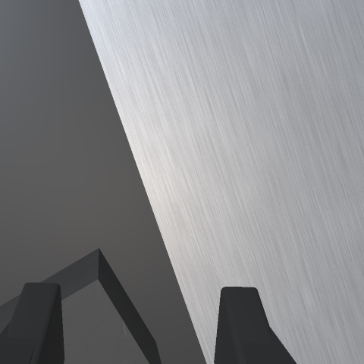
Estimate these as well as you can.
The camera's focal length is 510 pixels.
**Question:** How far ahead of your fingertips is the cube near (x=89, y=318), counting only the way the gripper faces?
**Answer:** approx. 1.6 inches

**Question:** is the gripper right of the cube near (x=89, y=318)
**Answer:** yes

